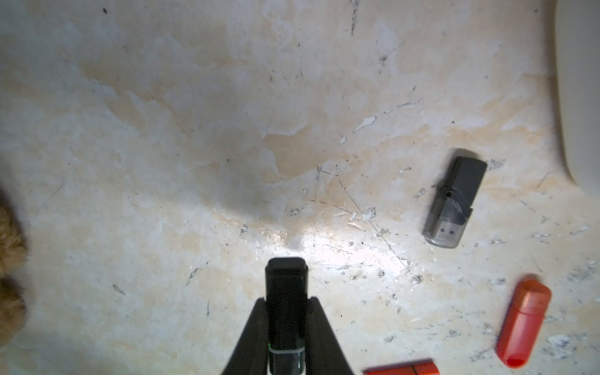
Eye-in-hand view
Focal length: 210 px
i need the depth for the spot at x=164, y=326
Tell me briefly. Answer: The camera is separated from the spot at x=164, y=326 by 17 centimetres.
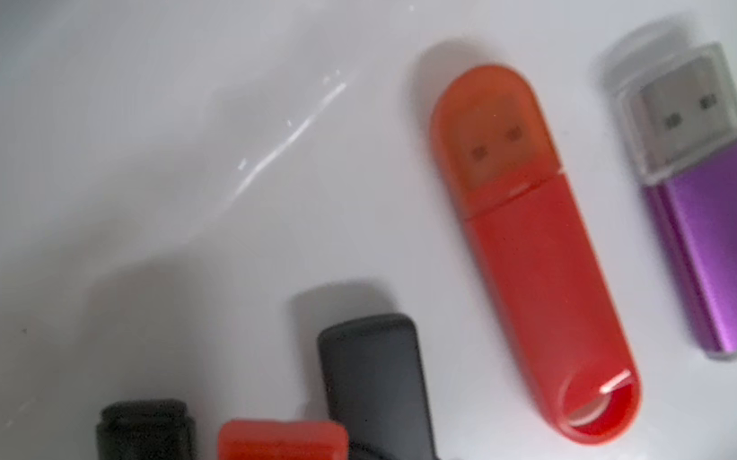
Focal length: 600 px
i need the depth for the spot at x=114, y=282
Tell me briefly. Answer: The camera is separated from the spot at x=114, y=282 by 11 centimetres.
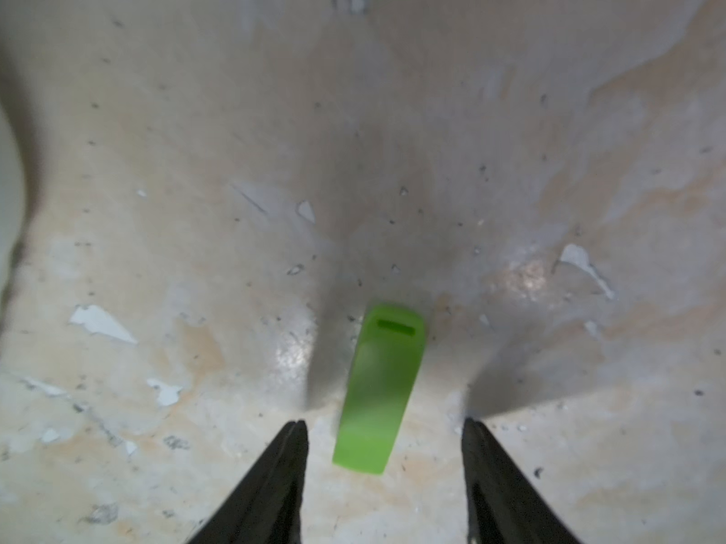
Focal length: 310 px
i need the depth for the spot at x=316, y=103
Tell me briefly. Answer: The camera is separated from the spot at x=316, y=103 by 7 centimetres.
